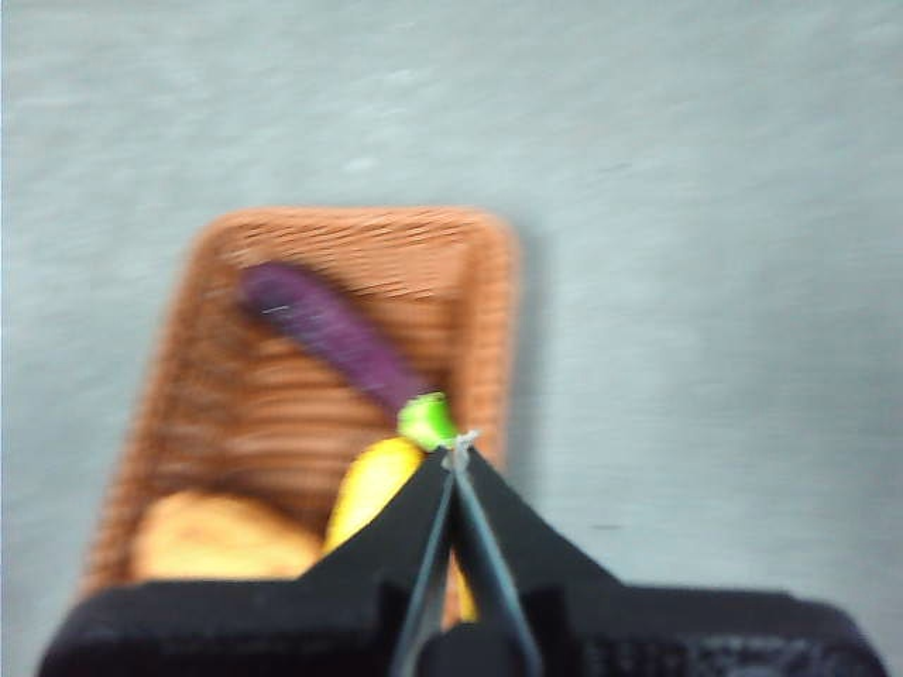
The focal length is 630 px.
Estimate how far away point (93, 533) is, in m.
0.385
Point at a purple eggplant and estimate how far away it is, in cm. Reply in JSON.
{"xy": [280, 292], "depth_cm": 37.9}
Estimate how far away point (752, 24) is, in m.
0.485
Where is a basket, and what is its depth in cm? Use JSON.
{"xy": [243, 415], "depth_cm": 39.3}
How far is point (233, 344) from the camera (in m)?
0.390
